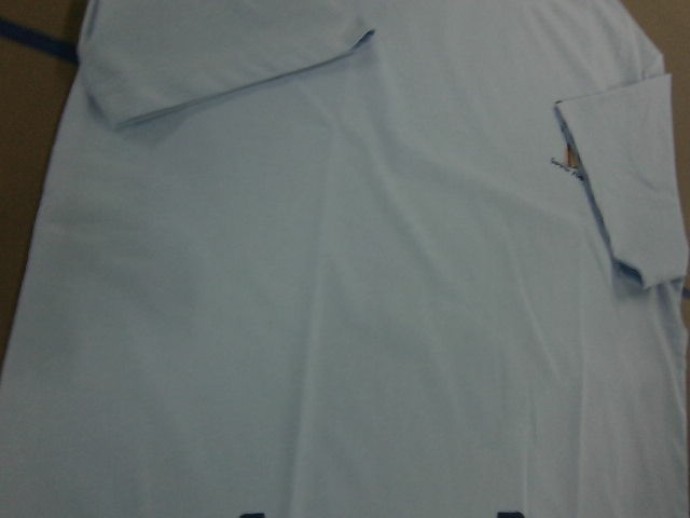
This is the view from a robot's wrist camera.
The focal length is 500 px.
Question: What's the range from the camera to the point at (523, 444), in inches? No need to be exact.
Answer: About 15 in

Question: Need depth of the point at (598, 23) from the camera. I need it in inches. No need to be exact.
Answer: About 20 in

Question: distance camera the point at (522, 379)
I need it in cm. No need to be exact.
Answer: About 38 cm

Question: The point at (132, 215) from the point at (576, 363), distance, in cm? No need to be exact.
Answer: About 36 cm

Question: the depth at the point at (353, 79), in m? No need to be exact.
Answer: About 0.34 m

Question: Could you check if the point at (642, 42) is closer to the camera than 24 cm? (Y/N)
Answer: N

